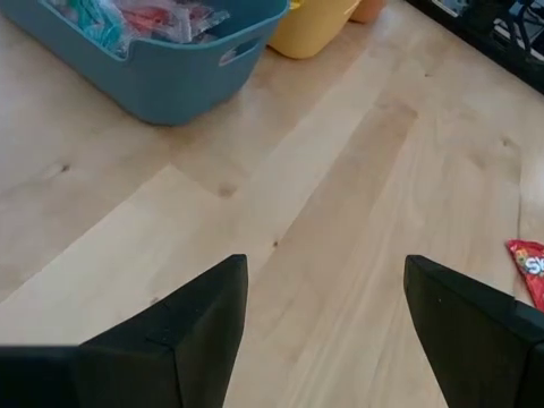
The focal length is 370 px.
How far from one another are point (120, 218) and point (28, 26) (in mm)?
161

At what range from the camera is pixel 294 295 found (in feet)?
0.77

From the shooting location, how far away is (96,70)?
0.25m

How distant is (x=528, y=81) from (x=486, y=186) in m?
0.33

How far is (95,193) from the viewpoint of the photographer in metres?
0.23

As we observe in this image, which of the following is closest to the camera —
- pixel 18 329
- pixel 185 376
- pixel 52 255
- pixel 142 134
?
pixel 185 376

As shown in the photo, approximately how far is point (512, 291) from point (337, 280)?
16.9cm

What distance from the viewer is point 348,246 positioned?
269 millimetres

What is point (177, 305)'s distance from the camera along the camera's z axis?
0.07 meters

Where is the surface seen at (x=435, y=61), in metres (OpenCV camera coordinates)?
(0.229, -0.199, 0.498)

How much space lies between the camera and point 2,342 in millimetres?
176

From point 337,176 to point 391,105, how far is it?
0.14 meters

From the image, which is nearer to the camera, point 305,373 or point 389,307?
point 305,373

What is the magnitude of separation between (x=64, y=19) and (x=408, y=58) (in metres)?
0.40

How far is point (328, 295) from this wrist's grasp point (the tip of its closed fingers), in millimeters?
140

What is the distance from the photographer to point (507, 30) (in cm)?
58.4

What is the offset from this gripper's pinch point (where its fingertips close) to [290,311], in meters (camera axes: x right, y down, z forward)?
(-0.006, 0.046, 0.119)

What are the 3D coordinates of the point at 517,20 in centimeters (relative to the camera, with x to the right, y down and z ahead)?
(41.4, -31.0, 58.8)

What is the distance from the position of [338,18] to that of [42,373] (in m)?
0.39

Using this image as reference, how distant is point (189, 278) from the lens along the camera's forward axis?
22.0cm

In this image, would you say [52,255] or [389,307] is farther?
[389,307]

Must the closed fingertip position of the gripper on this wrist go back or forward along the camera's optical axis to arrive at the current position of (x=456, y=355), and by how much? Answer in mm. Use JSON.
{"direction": "back", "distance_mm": 30}

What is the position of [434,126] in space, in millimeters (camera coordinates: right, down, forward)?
(184, -88, 402)

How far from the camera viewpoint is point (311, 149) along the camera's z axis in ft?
1.03

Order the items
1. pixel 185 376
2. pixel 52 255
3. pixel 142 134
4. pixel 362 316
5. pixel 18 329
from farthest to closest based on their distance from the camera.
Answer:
pixel 142 134, pixel 362 316, pixel 52 255, pixel 18 329, pixel 185 376

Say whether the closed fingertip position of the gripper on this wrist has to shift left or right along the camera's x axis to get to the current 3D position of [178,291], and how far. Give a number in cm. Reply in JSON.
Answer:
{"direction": "left", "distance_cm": 3.8}

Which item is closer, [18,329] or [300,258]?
[18,329]
